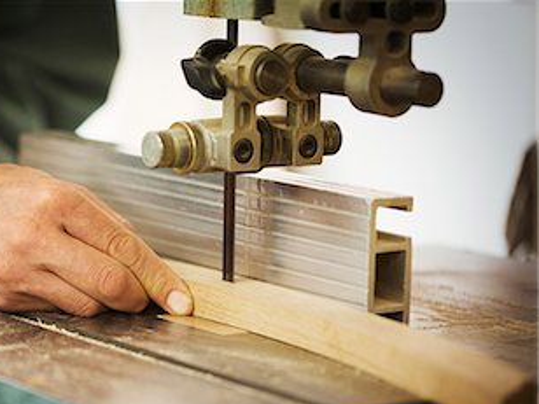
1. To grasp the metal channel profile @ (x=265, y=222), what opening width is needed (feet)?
0.2 ft.
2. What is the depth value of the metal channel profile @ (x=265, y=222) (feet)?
4.8 ft.
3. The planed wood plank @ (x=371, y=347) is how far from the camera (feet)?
4.2 ft.
